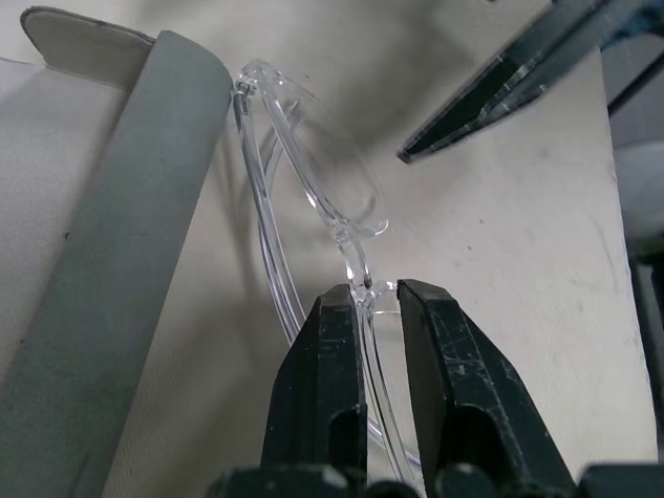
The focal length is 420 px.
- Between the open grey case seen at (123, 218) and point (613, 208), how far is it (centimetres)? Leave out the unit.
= 16.5
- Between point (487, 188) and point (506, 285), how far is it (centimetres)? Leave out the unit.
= 3.5
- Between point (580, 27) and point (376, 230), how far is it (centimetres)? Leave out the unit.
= 7.4
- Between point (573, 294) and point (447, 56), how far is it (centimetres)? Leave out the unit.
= 10.0
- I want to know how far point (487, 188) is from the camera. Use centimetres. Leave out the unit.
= 14.6
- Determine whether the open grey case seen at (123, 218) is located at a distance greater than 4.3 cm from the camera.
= Yes
